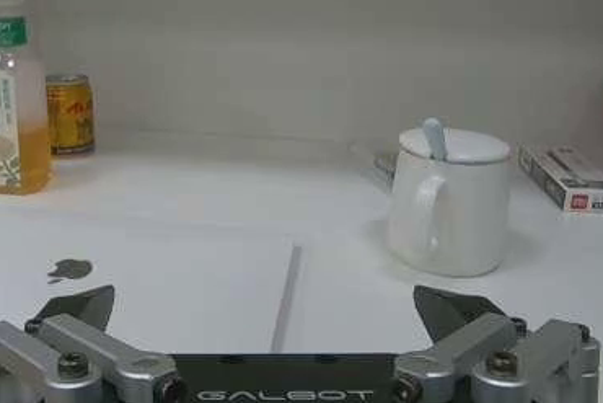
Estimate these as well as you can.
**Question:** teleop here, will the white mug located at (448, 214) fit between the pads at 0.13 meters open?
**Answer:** yes

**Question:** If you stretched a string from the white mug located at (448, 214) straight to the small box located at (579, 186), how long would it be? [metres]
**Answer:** I get 0.223 meters.

